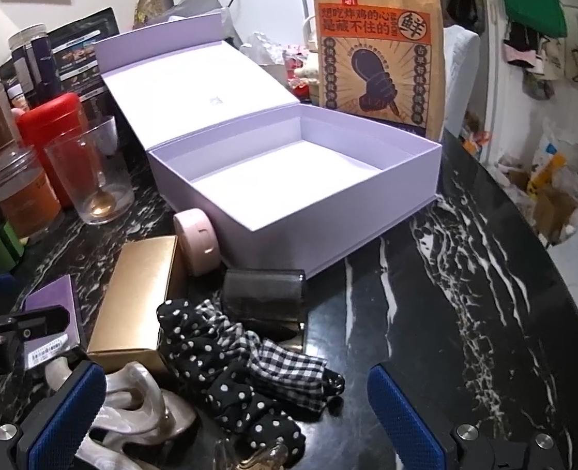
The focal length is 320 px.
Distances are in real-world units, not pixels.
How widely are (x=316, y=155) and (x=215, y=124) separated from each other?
131 mm

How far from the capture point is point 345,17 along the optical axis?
31.5 cm

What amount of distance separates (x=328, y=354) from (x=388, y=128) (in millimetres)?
253

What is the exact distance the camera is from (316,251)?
0.715ft

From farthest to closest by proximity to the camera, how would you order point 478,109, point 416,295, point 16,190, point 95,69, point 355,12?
1. point 478,109
2. point 95,69
3. point 355,12
4. point 16,190
5. point 416,295

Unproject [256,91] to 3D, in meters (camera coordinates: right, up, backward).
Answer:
(-0.039, 0.200, -0.412)

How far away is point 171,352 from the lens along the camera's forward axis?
139 millimetres

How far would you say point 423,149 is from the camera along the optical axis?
0.983 ft

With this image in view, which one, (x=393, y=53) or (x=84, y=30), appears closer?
(x=393, y=53)

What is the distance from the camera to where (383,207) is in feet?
0.82

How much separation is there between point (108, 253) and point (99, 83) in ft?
1.02

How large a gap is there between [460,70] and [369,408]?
627 millimetres

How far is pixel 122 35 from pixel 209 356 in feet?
1.59

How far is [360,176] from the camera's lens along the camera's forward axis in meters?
0.35

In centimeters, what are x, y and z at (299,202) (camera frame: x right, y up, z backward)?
(1.0, 3.2, -30.8)

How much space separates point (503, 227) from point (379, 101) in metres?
0.20

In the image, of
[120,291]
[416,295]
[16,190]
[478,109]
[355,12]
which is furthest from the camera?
[478,109]

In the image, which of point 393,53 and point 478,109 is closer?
point 393,53

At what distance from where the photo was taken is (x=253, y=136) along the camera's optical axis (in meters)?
0.40

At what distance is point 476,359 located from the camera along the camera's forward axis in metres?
0.16

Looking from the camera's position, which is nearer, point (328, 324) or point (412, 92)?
point (328, 324)

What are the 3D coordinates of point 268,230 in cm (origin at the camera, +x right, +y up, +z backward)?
(-1.2, 0.3, -18.5)

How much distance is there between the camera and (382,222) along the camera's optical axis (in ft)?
0.85
